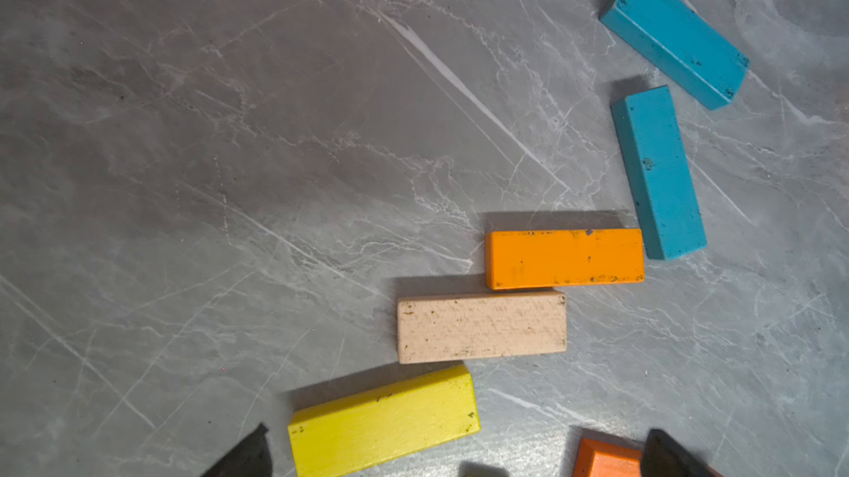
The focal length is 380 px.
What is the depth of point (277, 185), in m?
0.189
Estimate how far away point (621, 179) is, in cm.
22.3
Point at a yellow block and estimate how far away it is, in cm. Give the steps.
Position in the image: (371, 427)
Edge pixels: (292, 451), (474, 399)
Size in pixels = √((474 − 292)² + (451 − 399)²) = 189 px
Physical size ≈ 8.7 cm
Depth = focal length × physical size / size in pixels = 380 × 8.7 / 189 = 17.5 cm
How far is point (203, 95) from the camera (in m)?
0.183
